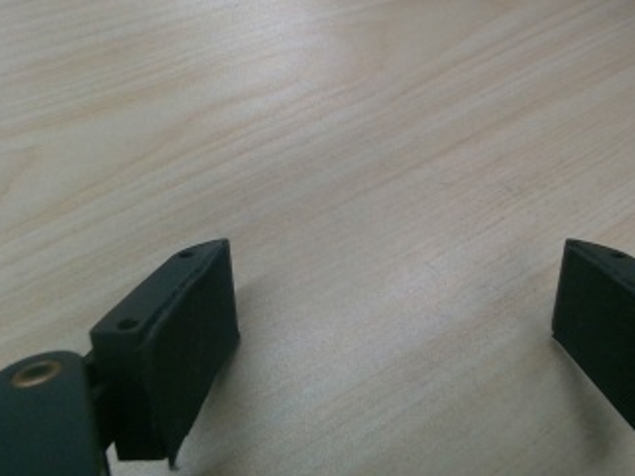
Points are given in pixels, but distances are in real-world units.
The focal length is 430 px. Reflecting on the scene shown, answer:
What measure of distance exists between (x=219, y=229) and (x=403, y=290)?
0.059 metres

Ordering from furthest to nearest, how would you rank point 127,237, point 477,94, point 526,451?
1. point 477,94
2. point 127,237
3. point 526,451

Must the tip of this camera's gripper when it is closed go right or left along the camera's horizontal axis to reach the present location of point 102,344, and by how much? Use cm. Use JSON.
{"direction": "left", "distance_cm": 5.1}

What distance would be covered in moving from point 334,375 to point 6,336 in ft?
0.287

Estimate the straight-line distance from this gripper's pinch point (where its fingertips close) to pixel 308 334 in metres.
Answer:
0.029

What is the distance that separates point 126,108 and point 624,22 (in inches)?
8.20

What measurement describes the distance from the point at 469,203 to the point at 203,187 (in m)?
0.086

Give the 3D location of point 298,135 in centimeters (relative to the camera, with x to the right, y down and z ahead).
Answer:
(-0.6, -3.5, 15.0)

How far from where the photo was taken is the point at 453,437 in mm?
105

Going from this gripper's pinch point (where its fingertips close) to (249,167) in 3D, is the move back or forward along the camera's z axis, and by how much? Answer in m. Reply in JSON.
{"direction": "forward", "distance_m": 0.032}

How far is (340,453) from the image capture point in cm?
10.4

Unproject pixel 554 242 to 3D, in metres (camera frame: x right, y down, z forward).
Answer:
(0.075, 0.002, 0.129)

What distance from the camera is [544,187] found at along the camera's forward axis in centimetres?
13.9

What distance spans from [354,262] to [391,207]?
0.076 feet

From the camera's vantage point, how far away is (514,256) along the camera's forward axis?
0.127m

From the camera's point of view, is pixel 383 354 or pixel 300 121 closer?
pixel 383 354

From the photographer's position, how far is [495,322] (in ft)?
0.387

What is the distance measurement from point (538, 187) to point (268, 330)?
0.099 metres

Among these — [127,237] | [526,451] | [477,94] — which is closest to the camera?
[526,451]

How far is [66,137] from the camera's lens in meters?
0.152

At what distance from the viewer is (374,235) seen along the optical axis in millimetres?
132

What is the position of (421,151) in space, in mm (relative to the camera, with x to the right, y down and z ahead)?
(36, -30, 147)

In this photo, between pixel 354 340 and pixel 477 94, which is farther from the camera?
pixel 477 94

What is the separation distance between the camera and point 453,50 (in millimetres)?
170

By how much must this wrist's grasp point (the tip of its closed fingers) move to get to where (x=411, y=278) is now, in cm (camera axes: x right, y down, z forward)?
(0.9, 0.4, 1.2)

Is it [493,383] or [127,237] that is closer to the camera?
[493,383]

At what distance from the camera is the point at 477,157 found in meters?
0.145
